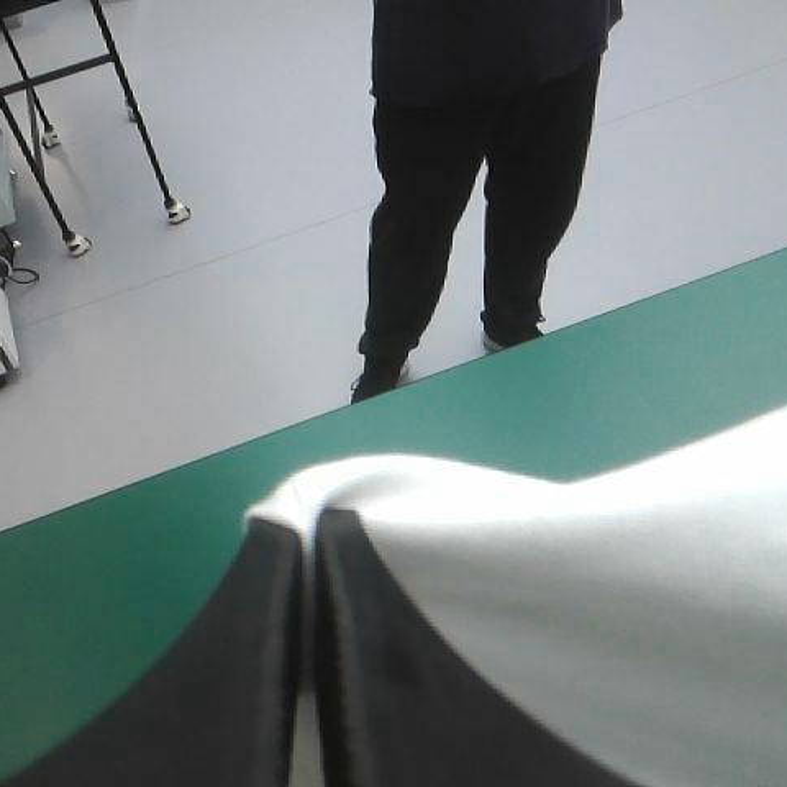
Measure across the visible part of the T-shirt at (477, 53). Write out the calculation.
Physical size: about 38.5 cm
Opposite edges: (374, 53), (600, 53)
Apparent size = 600 - 374 = 226 px
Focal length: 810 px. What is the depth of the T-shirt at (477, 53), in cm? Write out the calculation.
Distance from the camera = focal length * physical size / apparent size = 810 * 38.5 / 226 = 138.0 cm
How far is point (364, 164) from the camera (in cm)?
297.0
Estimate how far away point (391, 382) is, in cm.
205.5
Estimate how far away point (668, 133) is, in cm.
266.1
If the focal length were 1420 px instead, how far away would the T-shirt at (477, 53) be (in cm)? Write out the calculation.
Distance from the camera = focal length * physical size / apparent size = 1420 * 38.5 / 226 = 241.9 cm
